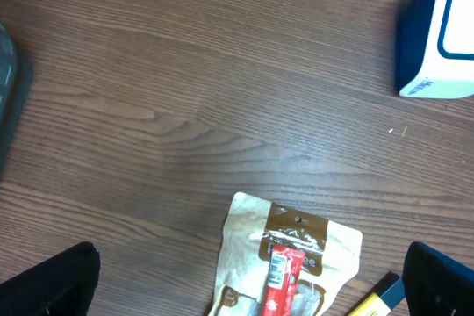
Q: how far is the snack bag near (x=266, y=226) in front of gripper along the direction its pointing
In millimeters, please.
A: 180 mm
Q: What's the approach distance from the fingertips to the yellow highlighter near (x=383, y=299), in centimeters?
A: 14.2 cm
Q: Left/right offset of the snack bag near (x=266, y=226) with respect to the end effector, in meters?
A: Right by 0.021 m
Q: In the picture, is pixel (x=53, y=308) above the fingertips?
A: No
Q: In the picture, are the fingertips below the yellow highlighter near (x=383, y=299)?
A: No
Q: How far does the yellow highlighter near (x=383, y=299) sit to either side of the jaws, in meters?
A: Right by 0.151 m
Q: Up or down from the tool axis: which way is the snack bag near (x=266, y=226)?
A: Down
